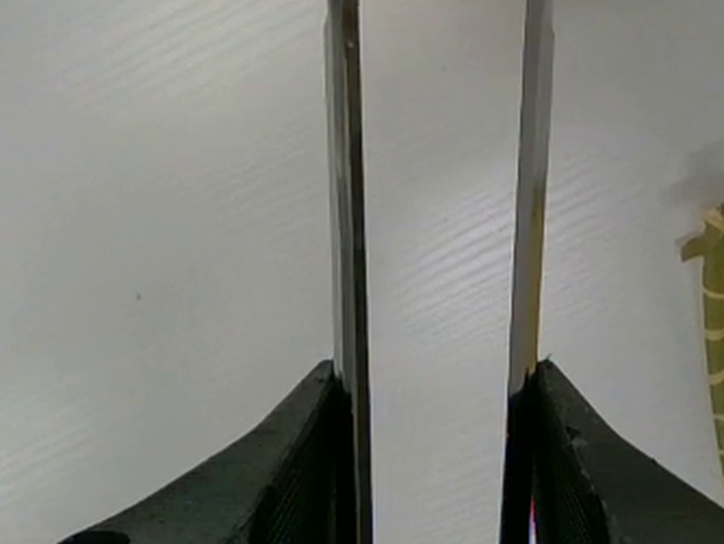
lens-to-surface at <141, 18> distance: 31cm
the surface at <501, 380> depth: 34cm
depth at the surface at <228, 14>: 30cm
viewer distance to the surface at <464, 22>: 29cm
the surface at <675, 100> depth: 29cm
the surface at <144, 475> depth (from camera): 38cm
